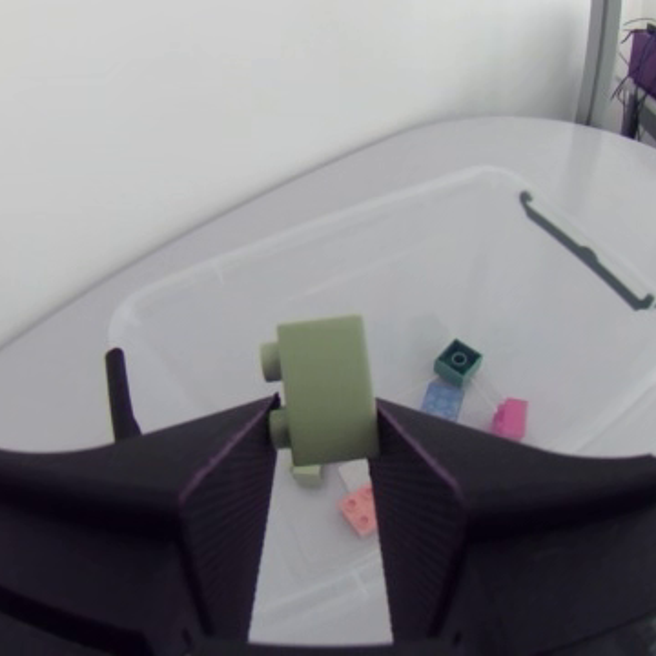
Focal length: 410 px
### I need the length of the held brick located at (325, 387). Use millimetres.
33 millimetres

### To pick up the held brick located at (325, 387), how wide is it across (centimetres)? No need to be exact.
2 centimetres

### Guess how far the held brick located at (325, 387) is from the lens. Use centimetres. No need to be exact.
9 centimetres

